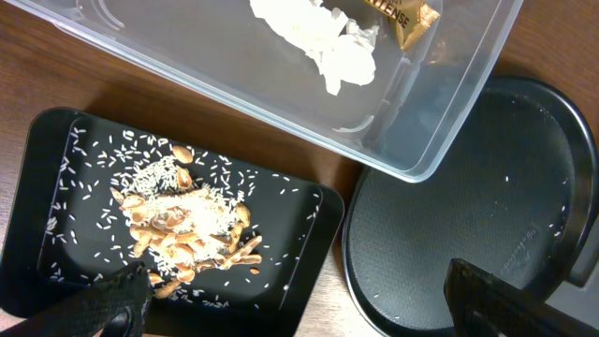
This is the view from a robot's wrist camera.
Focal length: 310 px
You point straight at the brown-and-gold wrapper at (413, 15) after moving 10.5 cm right and 7.7 cm up.
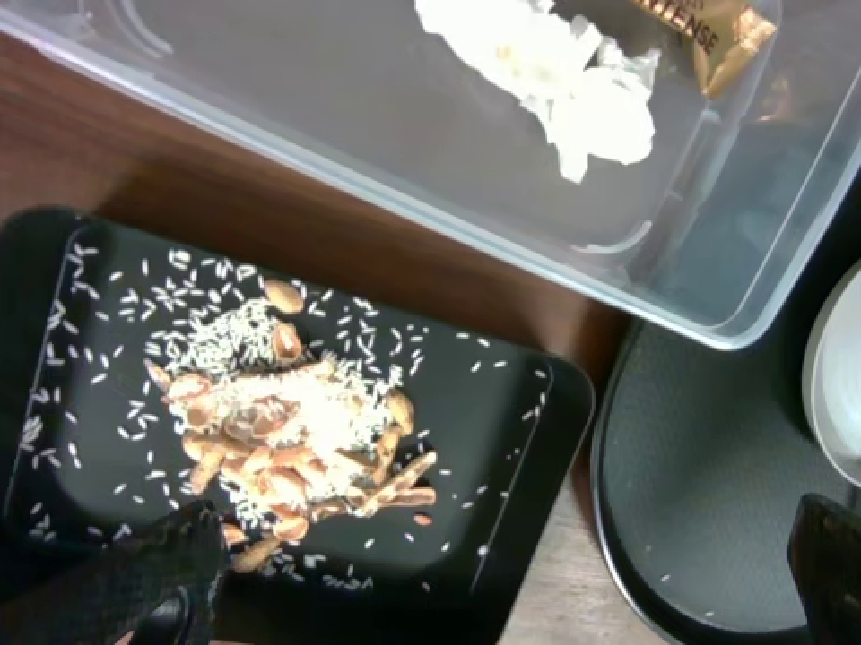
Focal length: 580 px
You point straight at the brown-and-gold wrapper after moving 10.5 cm right and 7.7 cm up.
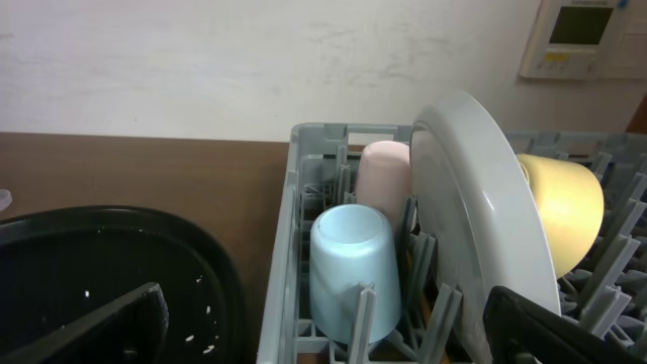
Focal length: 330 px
You point straight at the pale round plate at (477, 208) after moving 6.8 cm right and 0.1 cm up.
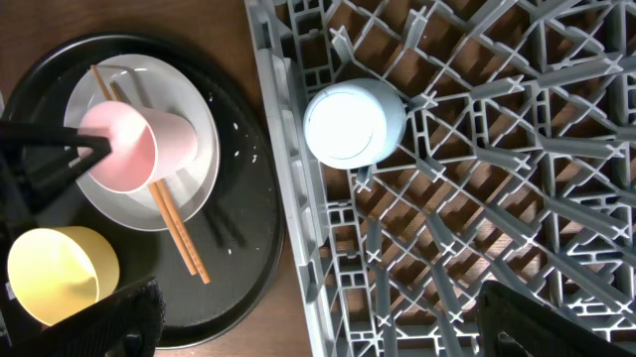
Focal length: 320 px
You point straight at the pale round plate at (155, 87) after moving 17.2 cm left and 1.7 cm up.
